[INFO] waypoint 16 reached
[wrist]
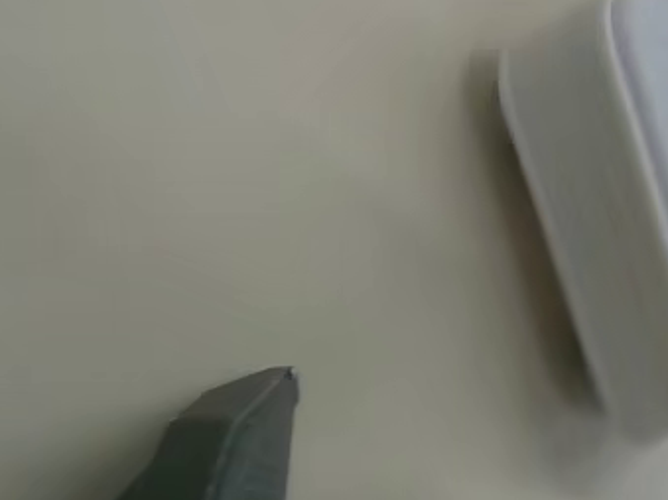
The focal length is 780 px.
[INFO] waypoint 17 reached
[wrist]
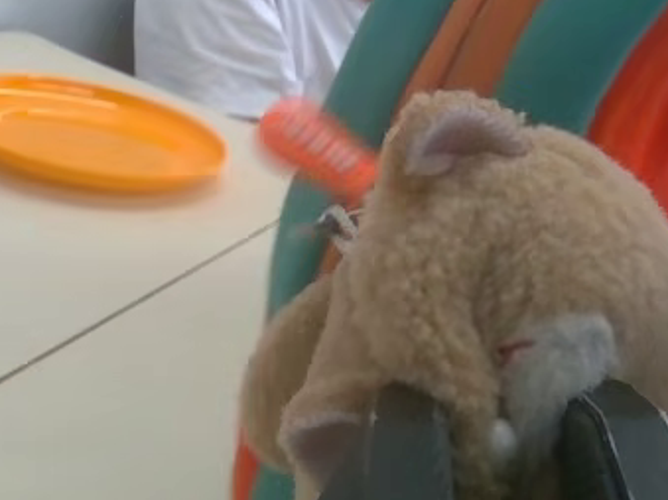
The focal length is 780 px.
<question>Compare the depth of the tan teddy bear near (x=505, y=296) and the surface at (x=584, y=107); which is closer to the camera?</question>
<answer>the tan teddy bear near (x=505, y=296)</answer>
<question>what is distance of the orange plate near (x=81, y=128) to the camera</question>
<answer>60.6 cm</answer>
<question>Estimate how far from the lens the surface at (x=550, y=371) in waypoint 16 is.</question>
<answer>14.3 cm</answer>
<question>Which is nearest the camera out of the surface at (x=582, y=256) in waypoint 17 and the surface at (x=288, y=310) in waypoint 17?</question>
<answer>the surface at (x=582, y=256) in waypoint 17</answer>
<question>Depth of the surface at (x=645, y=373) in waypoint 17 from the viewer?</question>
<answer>8.8 cm</answer>
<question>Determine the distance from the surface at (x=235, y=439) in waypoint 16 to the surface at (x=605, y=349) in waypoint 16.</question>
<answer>8.1 cm</answer>
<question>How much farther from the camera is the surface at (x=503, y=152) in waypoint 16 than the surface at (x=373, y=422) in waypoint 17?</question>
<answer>7.1 cm</answer>
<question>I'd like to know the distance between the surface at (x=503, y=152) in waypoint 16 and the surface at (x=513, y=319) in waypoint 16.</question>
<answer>3.2 cm</answer>
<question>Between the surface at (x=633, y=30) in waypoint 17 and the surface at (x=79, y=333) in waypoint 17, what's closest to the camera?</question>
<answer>the surface at (x=633, y=30) in waypoint 17</answer>
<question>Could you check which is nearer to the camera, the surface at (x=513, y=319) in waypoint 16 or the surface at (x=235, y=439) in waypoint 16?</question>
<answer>the surface at (x=235, y=439) in waypoint 16</answer>
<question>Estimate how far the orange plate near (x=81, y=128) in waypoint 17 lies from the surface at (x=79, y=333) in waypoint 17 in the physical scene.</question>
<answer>28.5 cm</answer>
